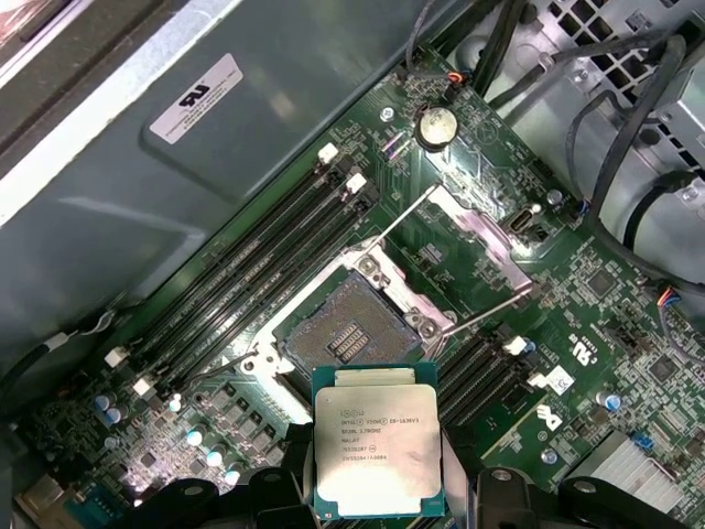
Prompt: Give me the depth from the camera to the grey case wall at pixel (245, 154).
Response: 18.4 centimetres

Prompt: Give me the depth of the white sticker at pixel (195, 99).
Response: 12.2 centimetres

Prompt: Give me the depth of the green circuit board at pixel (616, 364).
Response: 23.6 centimetres

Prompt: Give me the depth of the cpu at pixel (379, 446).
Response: 14.6 centimetres

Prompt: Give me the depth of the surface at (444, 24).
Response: 24.0 centimetres

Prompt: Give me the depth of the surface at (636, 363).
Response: 23.6 centimetres

